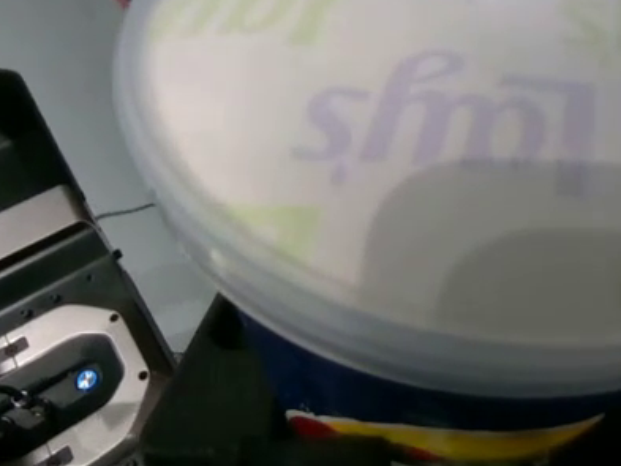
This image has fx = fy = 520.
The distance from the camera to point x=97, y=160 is 1570 millimetres.
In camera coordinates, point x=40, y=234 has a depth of 528 millimetres.
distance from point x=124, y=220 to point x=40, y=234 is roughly 994 millimetres
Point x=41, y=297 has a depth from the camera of 535 millimetres.
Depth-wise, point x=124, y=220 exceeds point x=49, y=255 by 957 millimetres.
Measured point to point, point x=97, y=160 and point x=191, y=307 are 566 millimetres apart.
